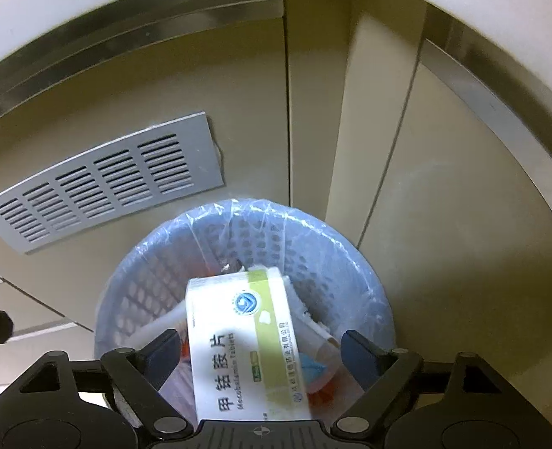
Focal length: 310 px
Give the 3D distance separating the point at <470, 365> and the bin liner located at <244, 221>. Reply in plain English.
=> ~0.238 m
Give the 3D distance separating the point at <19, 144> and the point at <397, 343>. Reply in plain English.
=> ~0.332 m
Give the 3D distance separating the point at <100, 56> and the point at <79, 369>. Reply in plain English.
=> ~0.169 m
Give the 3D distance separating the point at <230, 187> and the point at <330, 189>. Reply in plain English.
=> ~0.104 m
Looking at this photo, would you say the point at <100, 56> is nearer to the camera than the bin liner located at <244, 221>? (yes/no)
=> yes
